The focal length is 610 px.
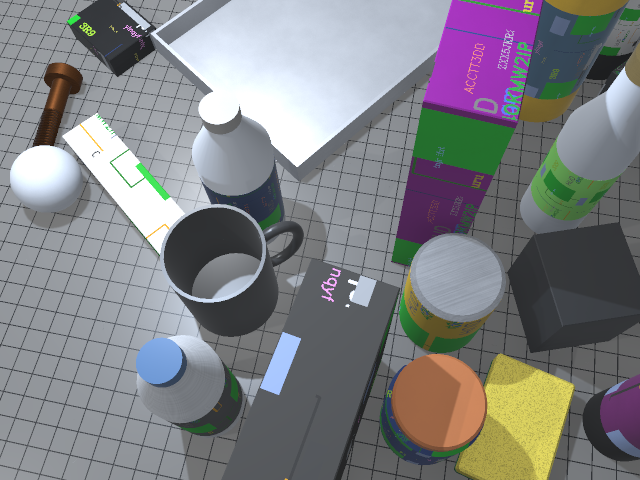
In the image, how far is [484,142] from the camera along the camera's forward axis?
0.380 meters

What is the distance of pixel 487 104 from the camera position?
359mm

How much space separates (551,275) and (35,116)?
1.845ft

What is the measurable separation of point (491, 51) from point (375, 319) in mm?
178

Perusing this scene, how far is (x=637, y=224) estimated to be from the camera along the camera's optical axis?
23.87 inches

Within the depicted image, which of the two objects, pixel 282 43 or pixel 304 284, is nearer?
pixel 304 284

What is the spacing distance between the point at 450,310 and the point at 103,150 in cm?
38.0

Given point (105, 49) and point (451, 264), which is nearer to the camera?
point (451, 264)

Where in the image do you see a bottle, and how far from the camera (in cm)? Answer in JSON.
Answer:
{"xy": [189, 385], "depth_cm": 41.5}

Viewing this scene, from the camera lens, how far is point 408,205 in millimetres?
483

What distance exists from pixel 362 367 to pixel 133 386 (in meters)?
0.286

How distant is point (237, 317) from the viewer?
524 millimetres

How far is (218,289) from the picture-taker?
58.9 cm

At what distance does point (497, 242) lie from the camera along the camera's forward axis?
0.603 m

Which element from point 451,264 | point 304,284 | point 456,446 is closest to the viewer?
point 304,284

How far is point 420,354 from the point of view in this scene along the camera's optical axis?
1.842ft

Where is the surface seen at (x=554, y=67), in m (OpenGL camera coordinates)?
(0.221, 0.162, -0.577)

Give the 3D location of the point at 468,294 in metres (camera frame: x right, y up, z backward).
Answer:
(0.113, -0.042, -0.468)
